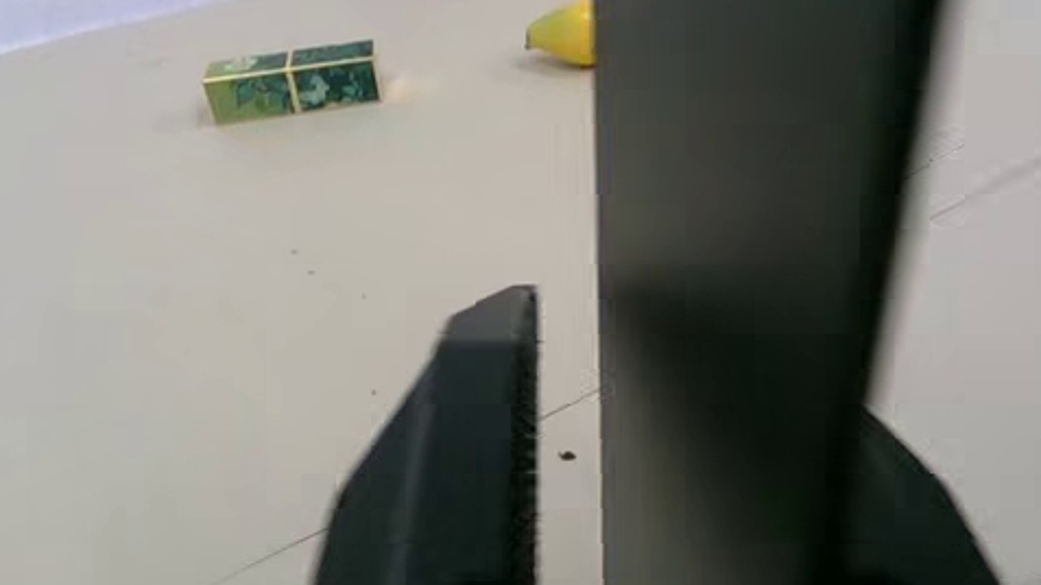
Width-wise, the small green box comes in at 0.026 metres.
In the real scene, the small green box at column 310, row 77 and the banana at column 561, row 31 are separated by 0.108 metres, point to point.
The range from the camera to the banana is 0.371 metres.
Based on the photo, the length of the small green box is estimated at 0.071 metres.
